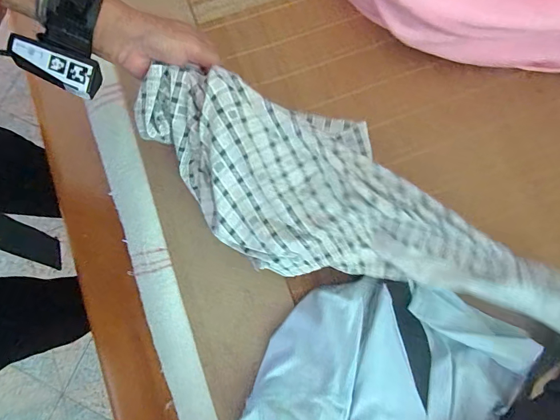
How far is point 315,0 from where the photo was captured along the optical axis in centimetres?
47.2

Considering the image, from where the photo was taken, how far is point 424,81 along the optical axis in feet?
1.451

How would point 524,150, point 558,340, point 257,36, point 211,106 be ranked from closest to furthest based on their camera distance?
1. point 211,106
2. point 558,340
3. point 524,150
4. point 257,36

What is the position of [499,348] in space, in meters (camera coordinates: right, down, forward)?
(0.208, 0.131, 0.344)

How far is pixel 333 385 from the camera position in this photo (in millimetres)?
336

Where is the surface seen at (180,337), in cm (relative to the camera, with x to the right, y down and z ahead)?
(-10.9, 13.8, 39.3)

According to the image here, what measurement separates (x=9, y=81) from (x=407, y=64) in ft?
3.536

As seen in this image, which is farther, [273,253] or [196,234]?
[196,234]

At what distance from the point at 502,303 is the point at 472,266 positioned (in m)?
0.053

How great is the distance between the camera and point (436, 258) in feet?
1.132

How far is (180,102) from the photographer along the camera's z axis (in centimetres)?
35.1

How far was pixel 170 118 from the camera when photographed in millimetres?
353

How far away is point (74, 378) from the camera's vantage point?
2.883 feet

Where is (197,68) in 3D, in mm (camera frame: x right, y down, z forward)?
(-83, -142, 364)

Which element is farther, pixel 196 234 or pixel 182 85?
pixel 196 234

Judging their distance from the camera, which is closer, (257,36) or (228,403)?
(228,403)

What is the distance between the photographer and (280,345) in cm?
36.5

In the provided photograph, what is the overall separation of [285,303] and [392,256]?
0.123 meters

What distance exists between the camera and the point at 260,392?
34.6 cm

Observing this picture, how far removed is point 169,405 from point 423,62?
0.495 m

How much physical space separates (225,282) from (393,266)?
0.176m

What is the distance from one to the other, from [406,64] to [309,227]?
0.840ft

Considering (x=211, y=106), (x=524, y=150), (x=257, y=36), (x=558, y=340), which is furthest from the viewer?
(x=257, y=36)
